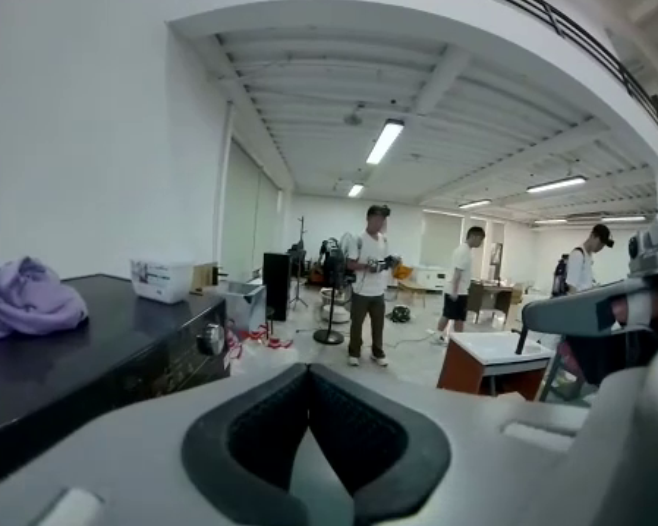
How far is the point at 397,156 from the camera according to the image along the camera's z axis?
136.59 inches

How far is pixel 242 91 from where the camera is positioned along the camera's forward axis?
1847 millimetres

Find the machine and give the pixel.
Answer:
[59, 377]

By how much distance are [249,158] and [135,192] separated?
2.424 metres

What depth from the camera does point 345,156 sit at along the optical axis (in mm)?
3676

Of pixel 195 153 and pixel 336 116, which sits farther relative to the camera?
pixel 336 116

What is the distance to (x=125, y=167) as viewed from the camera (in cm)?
81.9

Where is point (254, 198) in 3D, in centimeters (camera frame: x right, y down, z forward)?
(-123.9, -108.6, 346.5)

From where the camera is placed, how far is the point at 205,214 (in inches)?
70.44

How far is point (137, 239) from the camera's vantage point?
99.1 cm

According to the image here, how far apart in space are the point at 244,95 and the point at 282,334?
2881 millimetres

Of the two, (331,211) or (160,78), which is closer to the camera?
(160,78)

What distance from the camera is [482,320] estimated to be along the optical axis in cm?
402.6

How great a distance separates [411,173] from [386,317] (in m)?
2.819

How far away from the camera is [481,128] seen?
7.337 feet

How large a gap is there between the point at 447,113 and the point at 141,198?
118.31 inches

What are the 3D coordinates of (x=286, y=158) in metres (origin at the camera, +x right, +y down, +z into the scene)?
(-0.800, -2.034, 3.989)

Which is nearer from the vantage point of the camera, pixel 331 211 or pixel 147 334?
pixel 147 334
